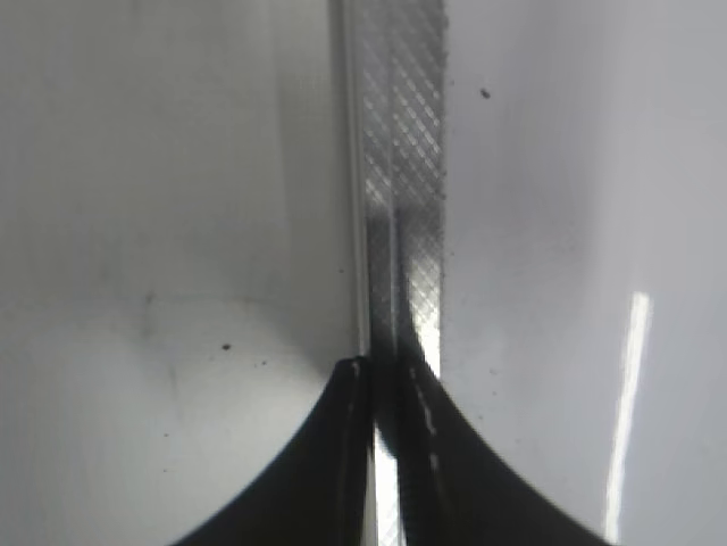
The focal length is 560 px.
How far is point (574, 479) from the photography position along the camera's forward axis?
0.15 meters

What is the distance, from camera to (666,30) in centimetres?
12.0

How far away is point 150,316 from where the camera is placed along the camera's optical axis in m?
0.12

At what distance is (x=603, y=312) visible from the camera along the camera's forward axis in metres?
0.14

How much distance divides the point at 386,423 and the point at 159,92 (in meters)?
0.09

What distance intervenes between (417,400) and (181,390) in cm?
6.0

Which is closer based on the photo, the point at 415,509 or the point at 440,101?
the point at 415,509

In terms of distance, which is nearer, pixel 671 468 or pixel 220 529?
pixel 220 529

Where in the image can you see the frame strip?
(403,172)

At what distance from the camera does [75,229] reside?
113mm

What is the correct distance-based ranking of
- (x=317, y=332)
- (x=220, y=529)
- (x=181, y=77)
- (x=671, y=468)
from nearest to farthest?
(x=220, y=529) < (x=181, y=77) < (x=317, y=332) < (x=671, y=468)

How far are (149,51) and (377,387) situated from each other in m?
0.08

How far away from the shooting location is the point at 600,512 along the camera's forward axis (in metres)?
0.15

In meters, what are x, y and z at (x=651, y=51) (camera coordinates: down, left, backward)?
(-0.043, -0.062, -0.121)

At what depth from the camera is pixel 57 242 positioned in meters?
0.11

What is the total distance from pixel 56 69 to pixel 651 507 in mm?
182

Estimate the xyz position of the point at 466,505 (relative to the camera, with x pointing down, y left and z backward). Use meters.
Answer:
(0.031, -0.013, -0.069)

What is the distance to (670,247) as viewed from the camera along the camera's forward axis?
13.4 cm
